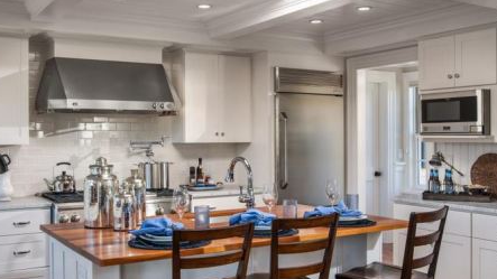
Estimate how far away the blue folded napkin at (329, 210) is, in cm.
346.9
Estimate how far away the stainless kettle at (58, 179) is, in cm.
528.1
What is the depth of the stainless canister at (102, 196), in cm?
325.2
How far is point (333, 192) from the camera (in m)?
3.545
